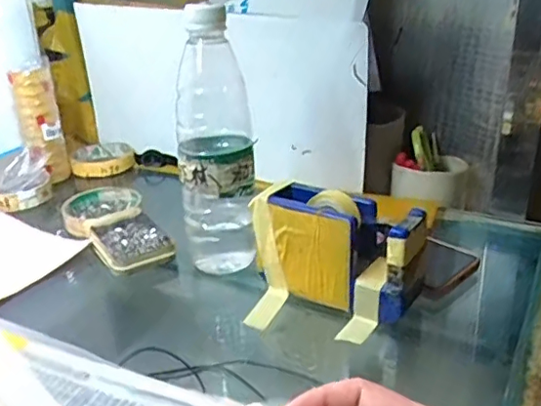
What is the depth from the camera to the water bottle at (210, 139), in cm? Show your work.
Edge pixels: (206, 3), (223, 274)
Actual span parallel to the image plane: about 23.3 cm
Apparent span = sqrt((223 - 206)^2 + (274 - 3)^2) = 272 px
Focal length: about 570 px
Depth = focal length * actual span / apparent span = 570 * 23.3 / 272 = 48.8 cm
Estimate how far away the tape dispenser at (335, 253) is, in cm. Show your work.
Edge pixels: (255, 258), (423, 258)
Actual span parallel to the image plane: about 13.4 cm
Apparent span = 423 - 255 = 168 px
Depth = focal length * actual span / apparent span = 570 * 13.4 / 168 = 45.5 cm
